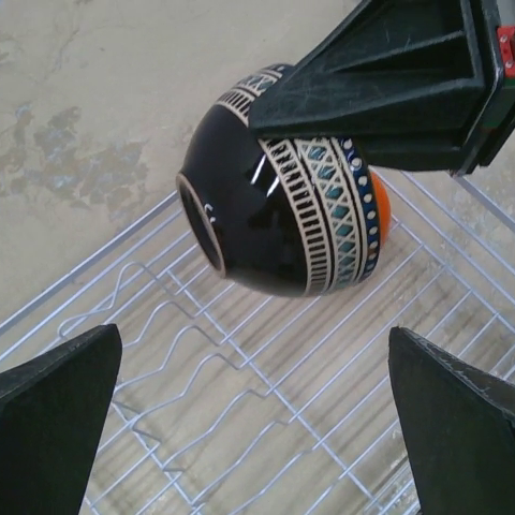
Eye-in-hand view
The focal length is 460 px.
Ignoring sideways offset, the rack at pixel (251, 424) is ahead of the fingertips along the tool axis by 9 centimeters.
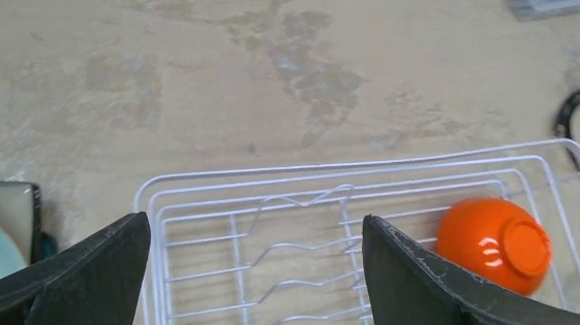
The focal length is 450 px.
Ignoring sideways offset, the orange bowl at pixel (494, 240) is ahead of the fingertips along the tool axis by 13 centimeters.
